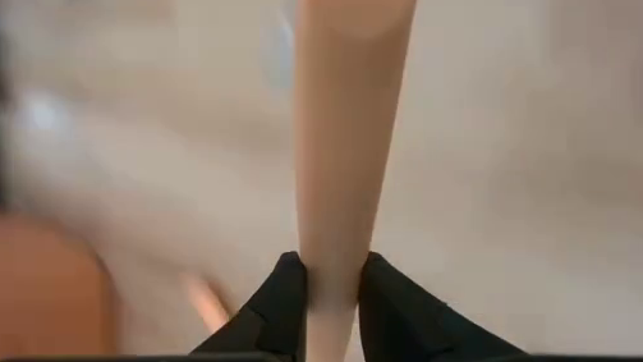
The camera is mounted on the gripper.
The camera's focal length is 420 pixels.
is the surface at (275, 40) nearer to camera compared to the surface at (437, 111)
1: No 2: Yes
1

What's the 3D distance the surface at (508, 316) to the surface at (630, 229)?
1: 98 mm 2: 62 mm
2

the depth at the surface at (508, 316)?
1: 902 mm 2: 194 mm 3: 419 mm
2

